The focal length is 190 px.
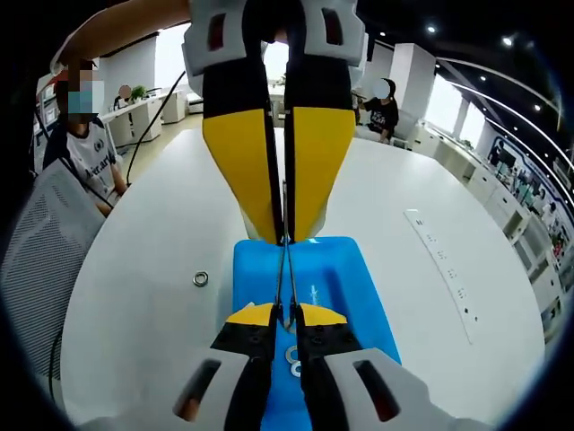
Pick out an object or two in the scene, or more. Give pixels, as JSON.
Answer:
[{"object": "slim tweezers", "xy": [279, 282]}]

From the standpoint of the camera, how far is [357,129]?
1812mm

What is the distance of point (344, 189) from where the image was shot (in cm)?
36.2

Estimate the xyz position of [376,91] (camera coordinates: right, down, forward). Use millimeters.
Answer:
(878, -1293, 1440)

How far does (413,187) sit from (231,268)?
0.477m

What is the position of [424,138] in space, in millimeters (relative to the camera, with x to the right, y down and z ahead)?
(2212, -1319, 2304)

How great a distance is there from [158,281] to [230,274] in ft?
0.299

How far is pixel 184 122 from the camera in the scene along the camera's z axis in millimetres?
3130

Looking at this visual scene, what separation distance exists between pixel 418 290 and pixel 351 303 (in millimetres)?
120

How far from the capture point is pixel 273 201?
0.063 metres

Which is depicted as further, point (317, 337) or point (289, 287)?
point (289, 287)

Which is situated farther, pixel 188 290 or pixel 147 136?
pixel 147 136

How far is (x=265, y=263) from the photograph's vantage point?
19.1cm

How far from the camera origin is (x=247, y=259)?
7.01 inches

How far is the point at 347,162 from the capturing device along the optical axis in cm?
46.0

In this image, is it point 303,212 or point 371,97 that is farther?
point 371,97

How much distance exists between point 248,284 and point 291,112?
6.98 inches

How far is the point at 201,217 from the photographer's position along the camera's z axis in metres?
0.259
